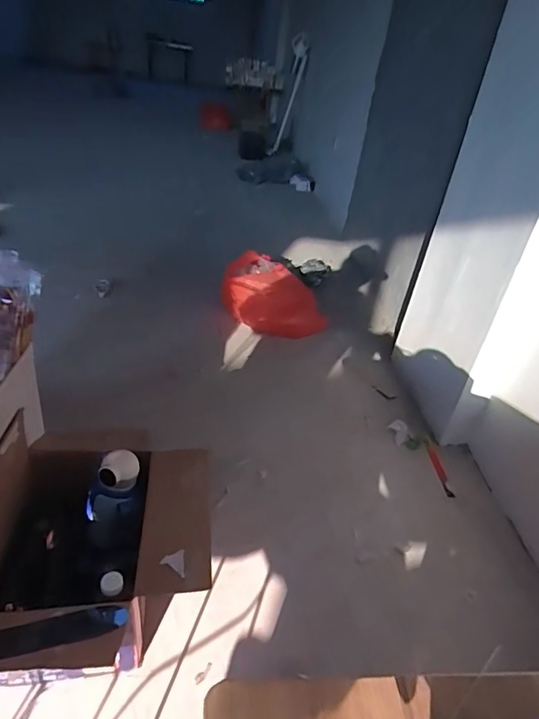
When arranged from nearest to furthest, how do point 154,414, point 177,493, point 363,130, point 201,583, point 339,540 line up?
point 201,583, point 177,493, point 339,540, point 154,414, point 363,130

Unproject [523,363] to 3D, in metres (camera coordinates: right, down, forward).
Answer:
(0.637, 0.010, 1.200)

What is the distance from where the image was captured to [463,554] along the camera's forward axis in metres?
1.102

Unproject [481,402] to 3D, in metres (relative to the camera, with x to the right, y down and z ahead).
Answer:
(0.572, 0.116, 1.293)

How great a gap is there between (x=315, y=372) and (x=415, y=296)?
16.38 inches

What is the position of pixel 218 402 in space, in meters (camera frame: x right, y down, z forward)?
(-0.146, 0.124, 1.383)

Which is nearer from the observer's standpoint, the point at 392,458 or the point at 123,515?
the point at 123,515

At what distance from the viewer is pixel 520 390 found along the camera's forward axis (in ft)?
3.936

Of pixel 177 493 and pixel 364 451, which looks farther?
pixel 364 451

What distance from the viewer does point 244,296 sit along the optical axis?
1722mm

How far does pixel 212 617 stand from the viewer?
90.7cm

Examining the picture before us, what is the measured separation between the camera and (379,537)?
1.105m

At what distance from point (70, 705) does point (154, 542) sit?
0.958 ft

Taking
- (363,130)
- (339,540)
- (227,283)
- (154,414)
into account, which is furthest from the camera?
(363,130)

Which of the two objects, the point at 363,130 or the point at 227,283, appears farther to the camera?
the point at 363,130

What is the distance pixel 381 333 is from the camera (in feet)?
6.112

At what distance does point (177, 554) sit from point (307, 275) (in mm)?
1659

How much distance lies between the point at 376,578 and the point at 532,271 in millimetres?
774

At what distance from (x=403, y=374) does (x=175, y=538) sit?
3.458 ft

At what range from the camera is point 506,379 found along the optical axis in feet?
4.072

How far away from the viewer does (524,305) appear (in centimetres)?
114.6

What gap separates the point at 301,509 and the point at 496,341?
2.097 ft

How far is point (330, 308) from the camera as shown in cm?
202.1
